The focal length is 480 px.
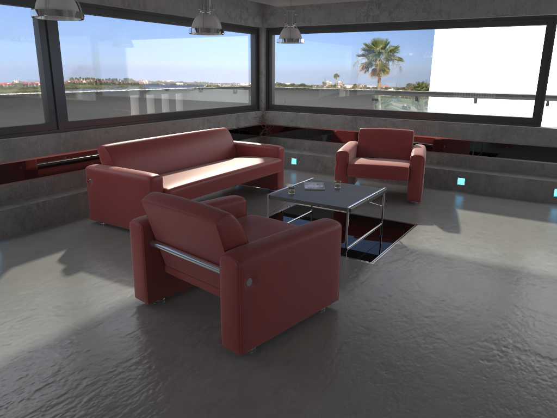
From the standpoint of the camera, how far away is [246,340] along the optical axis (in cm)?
291

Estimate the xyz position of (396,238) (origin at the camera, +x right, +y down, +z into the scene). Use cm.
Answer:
(125, 31, 513)

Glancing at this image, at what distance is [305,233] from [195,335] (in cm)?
100

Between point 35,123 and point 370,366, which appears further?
point 35,123

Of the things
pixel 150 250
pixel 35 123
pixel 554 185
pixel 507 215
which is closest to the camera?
pixel 150 250

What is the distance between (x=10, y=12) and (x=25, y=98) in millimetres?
898

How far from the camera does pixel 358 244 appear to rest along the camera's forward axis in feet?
16.2

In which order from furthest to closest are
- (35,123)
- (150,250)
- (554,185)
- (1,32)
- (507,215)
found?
(554,185), (507,215), (35,123), (1,32), (150,250)

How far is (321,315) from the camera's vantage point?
3.48 metres

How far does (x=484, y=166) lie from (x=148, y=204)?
18.8 ft

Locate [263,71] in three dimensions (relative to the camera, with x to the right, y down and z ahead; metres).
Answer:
(-0.28, -2.58, 9.01)

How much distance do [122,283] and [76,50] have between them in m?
3.37

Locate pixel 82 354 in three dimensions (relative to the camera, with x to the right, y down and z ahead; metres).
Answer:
(-1.21, 0.90, 2.99)

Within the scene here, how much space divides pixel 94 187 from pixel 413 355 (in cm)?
386

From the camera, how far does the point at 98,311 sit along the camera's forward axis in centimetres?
351

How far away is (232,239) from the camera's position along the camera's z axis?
2.92 meters

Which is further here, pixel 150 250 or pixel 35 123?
pixel 35 123

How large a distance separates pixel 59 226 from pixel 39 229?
0.64 ft

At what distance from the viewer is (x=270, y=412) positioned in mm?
2488

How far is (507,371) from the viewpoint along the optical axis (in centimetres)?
285

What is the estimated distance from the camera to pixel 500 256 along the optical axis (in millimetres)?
4660

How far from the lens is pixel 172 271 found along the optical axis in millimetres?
3525

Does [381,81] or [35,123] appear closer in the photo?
[35,123]
